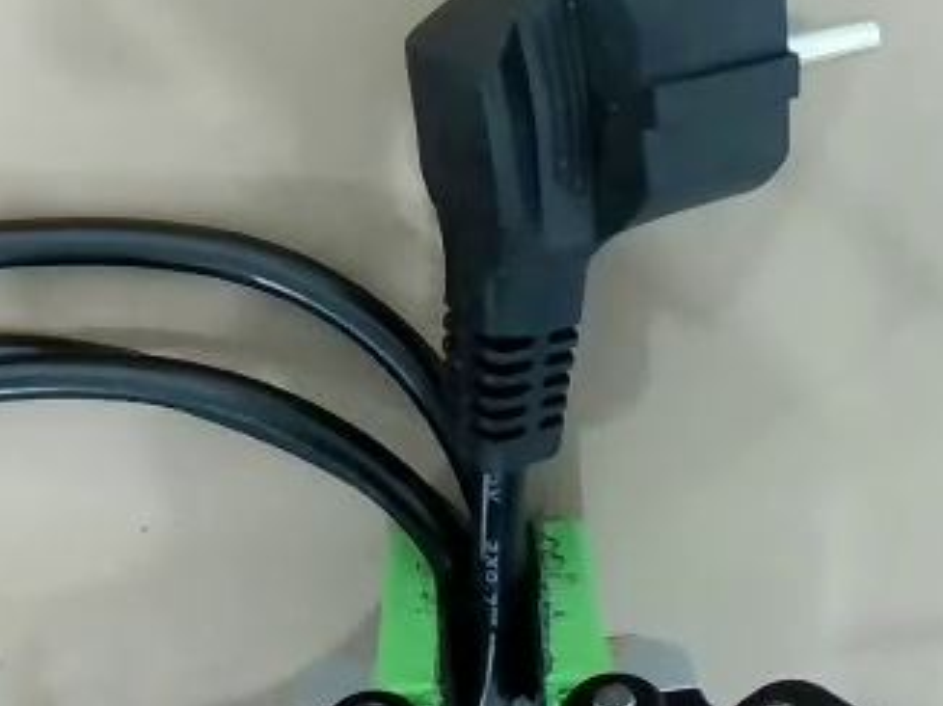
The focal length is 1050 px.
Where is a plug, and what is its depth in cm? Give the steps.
Pixel: (603, 82)
Edges: (411, 34), (645, 218)
Size in the image = √((645 - 411)² + (218 - 34)²) = 298 px
Real size ≈ 3.3 cm
Distance = focal length × real size / size in the image = 1050 × 3.3 / 298 = 11.6 cm
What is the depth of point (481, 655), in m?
0.143
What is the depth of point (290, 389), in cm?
15.1
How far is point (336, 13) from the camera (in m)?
0.134
